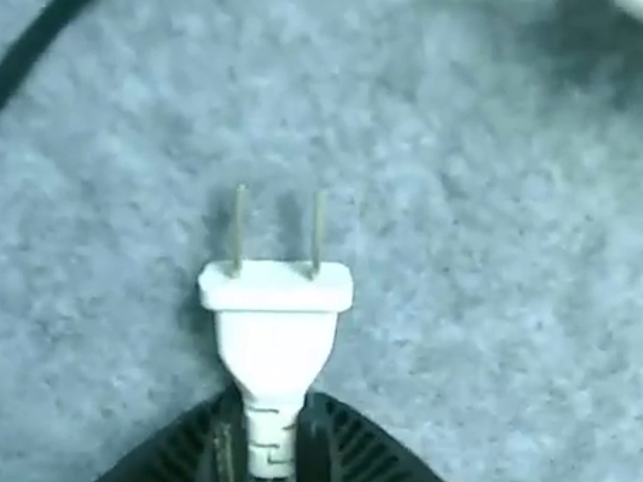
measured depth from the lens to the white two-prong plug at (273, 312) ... 11cm
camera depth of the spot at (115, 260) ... 12cm
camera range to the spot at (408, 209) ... 12cm
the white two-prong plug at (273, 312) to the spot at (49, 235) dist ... 5cm
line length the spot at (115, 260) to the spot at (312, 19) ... 6cm
